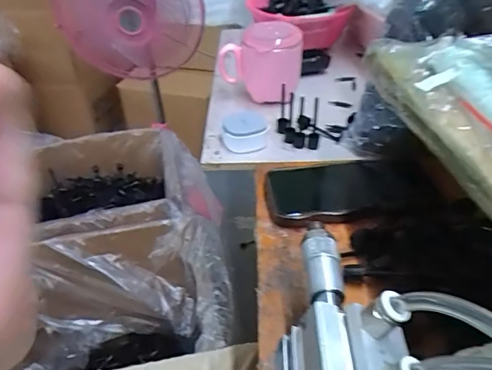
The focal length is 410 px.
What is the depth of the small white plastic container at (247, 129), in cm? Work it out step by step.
Opposite edges: (220, 131), (267, 131)
Real size ≈ 5.7 cm
Size in pixels = 267 - 220 = 47 px
Depth = focal length × real size / size in pixels = 410 × 5.7 / 47 = 49.7 cm
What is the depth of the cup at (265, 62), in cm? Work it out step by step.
Opposite edges: (217, 61), (302, 61)
Real size ≈ 11.6 cm
Size in pixels = 302 - 217 = 85 px
Depth = focal length × real size / size in pixels = 410 × 11.6 / 85 = 56.0 cm
